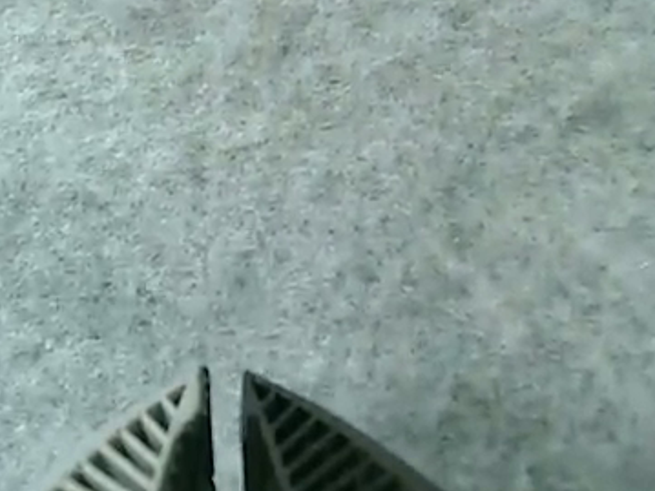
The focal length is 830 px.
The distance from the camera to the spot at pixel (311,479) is 10.5 cm.
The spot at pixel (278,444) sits 11.5 cm from the camera.
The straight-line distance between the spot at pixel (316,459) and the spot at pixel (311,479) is 0.4 cm.
